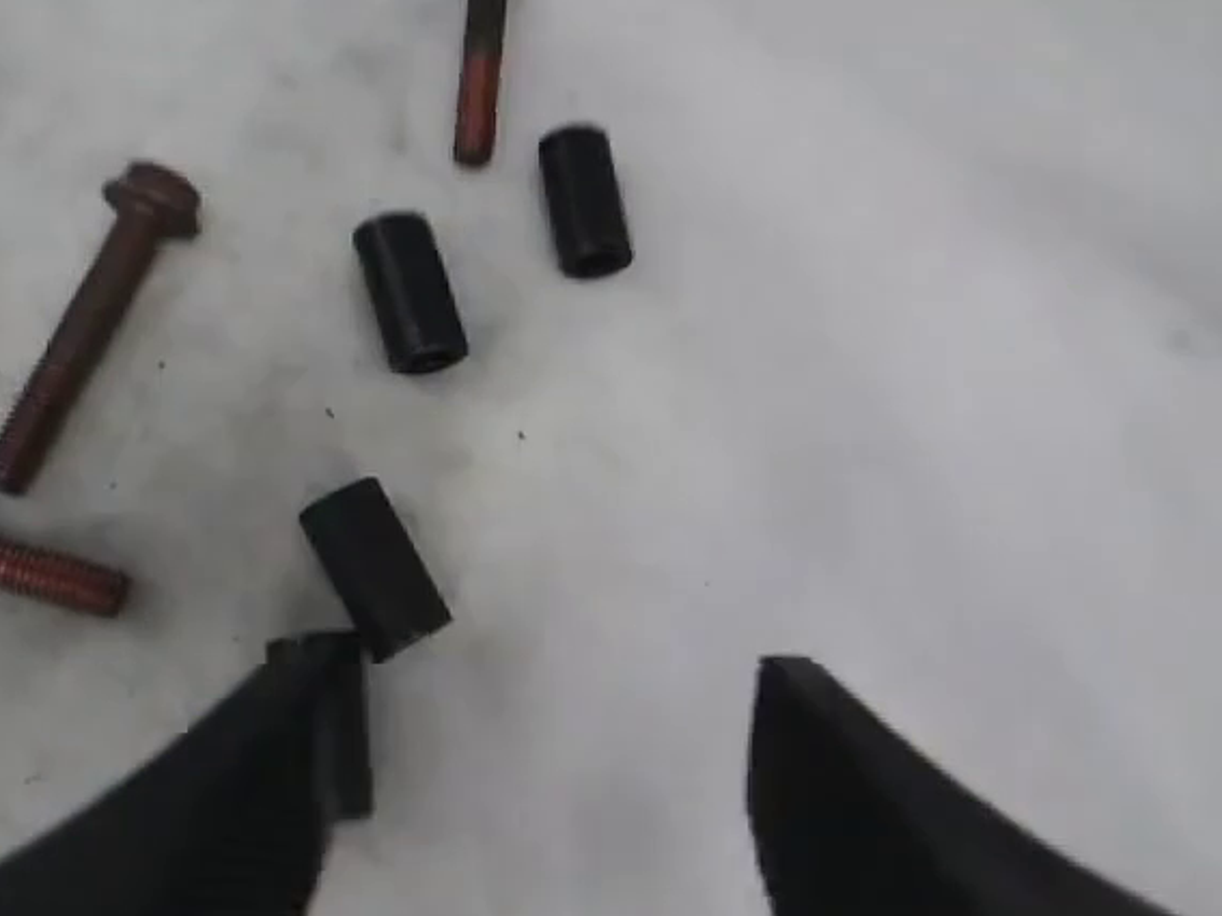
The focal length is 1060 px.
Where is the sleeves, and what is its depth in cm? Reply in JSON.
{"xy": [408, 289], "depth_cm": 22.8}
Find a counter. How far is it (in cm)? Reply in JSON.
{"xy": [921, 298], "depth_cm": 28.2}
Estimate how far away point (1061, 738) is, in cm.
25.5
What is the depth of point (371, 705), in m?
0.21
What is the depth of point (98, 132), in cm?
23.2
